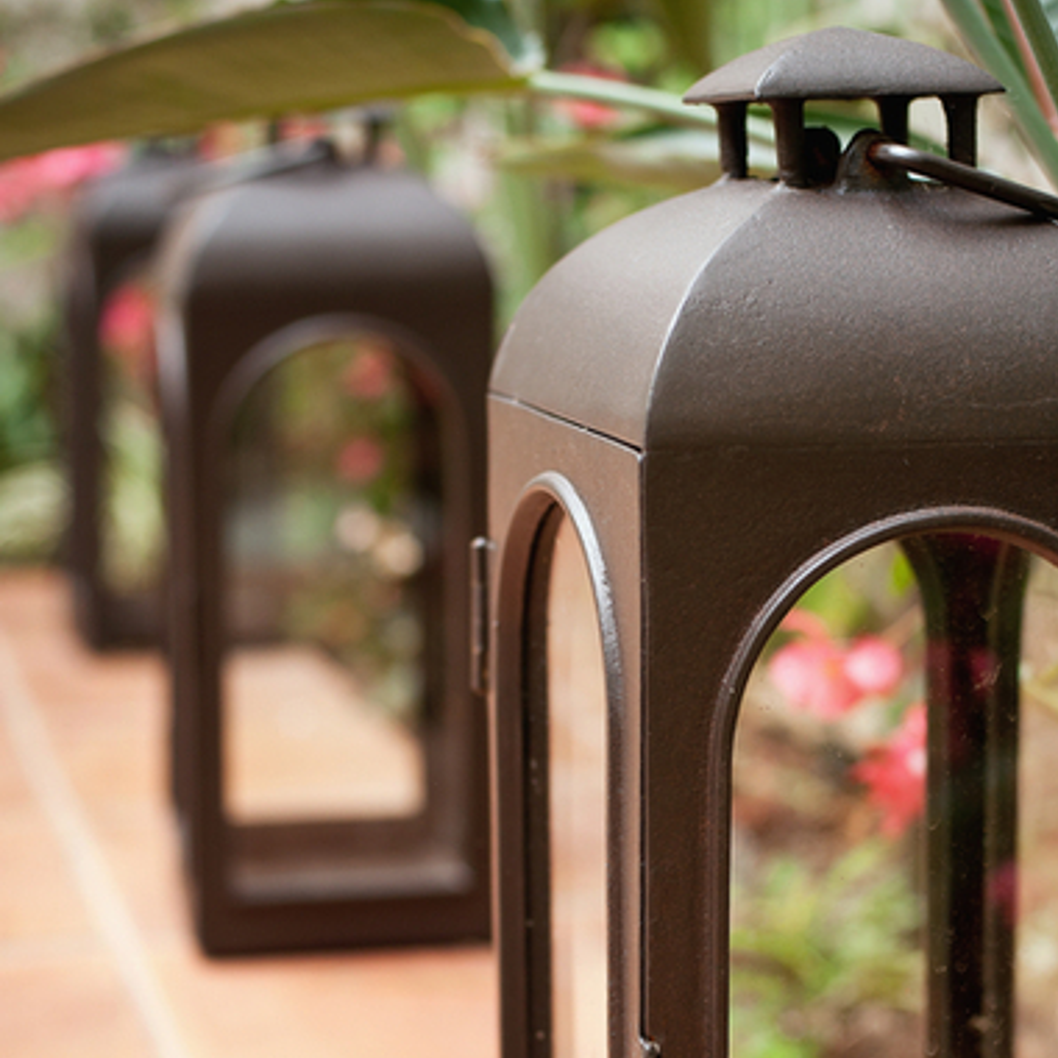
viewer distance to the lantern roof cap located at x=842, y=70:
27.1 inches
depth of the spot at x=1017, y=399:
26.8 inches
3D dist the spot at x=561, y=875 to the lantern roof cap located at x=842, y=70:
8.3 inches
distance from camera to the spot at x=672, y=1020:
27.3 inches
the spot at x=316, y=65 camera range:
30.8 inches
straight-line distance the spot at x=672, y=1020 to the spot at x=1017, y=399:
6.0 inches
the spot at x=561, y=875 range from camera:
31.1 inches
